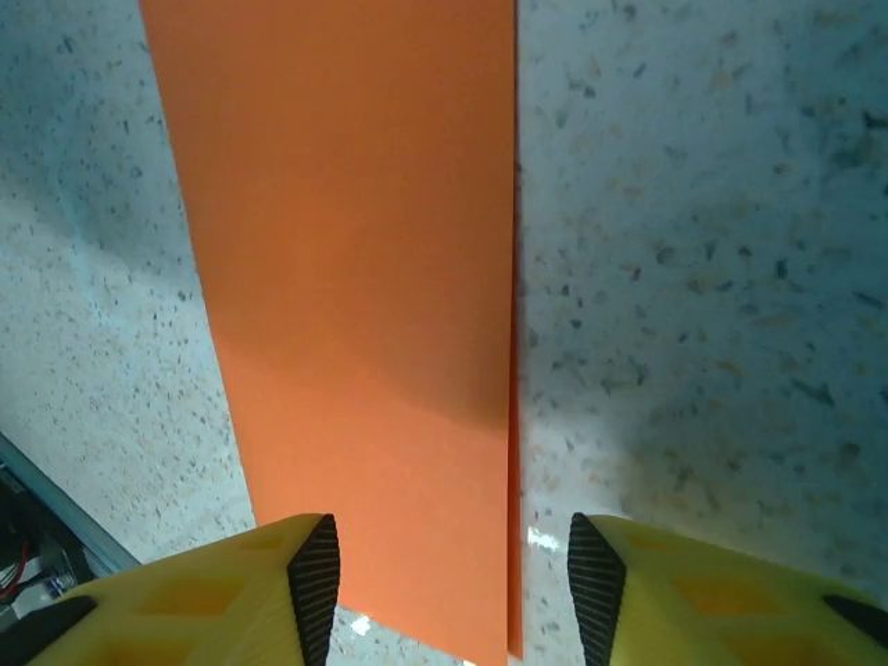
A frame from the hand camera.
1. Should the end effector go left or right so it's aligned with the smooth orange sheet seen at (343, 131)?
Left
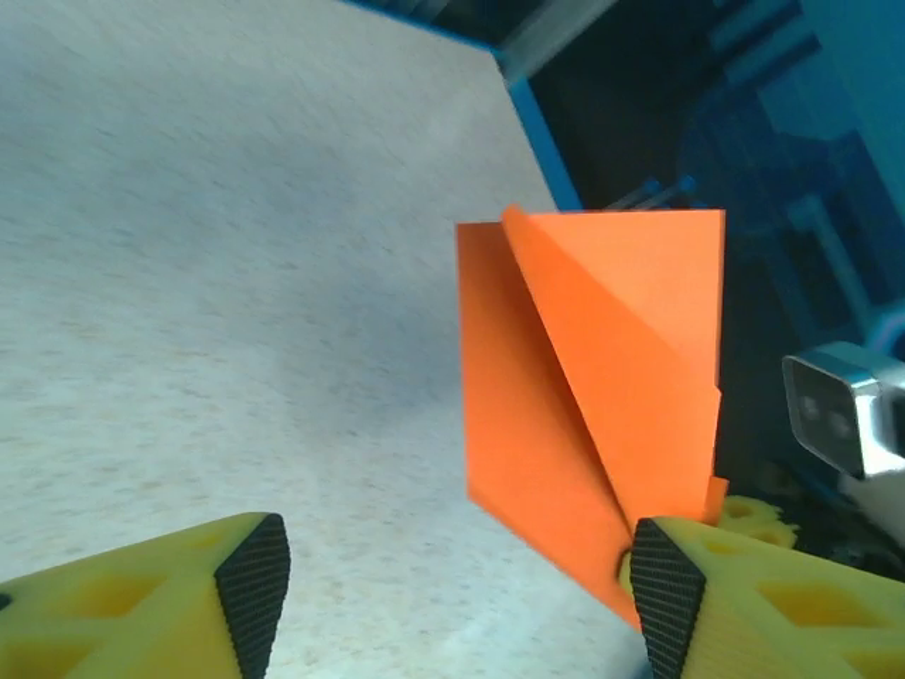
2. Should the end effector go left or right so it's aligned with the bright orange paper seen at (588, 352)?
Right
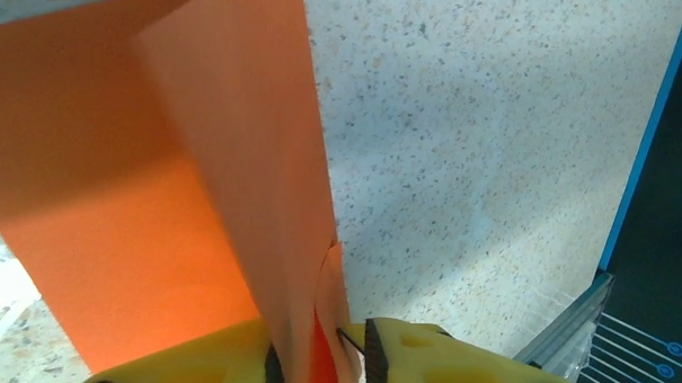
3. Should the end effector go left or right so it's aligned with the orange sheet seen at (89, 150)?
Left
